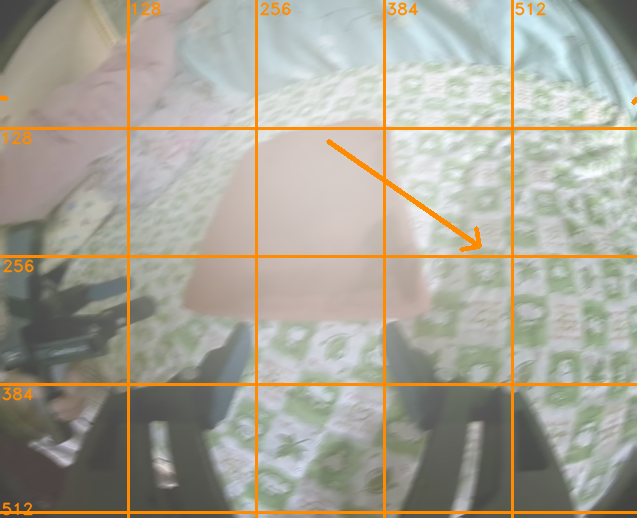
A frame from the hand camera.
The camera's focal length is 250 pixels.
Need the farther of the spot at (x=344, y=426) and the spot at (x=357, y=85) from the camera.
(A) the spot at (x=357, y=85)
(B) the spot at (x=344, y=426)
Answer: (A)
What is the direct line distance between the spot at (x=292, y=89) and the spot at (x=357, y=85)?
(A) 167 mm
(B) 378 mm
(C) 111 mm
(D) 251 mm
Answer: (A)
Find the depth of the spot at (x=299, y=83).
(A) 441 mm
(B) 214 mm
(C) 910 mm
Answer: (A)
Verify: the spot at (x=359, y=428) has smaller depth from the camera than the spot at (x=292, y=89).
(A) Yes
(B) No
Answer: (A)
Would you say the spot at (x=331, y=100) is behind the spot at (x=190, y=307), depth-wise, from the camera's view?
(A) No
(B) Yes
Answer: (B)
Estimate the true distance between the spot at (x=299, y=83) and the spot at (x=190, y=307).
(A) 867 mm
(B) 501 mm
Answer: (B)
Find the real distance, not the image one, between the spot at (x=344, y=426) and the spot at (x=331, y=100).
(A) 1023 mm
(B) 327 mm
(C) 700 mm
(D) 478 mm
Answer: (D)
